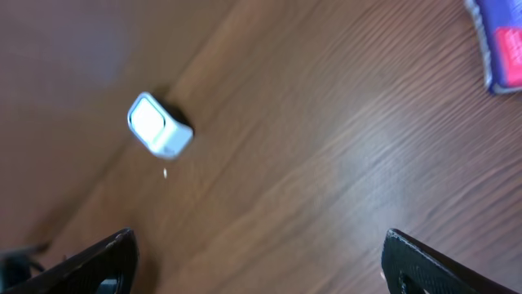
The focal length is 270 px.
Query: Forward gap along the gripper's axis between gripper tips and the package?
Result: About 0.273 meters along the axis.
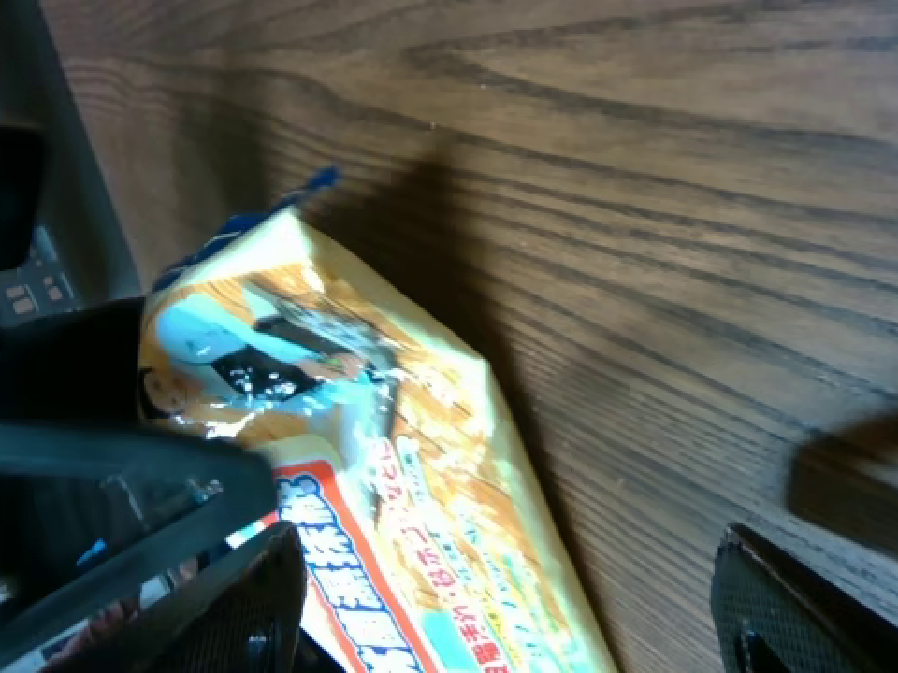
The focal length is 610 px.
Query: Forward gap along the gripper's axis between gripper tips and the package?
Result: About 0.056 meters along the axis.
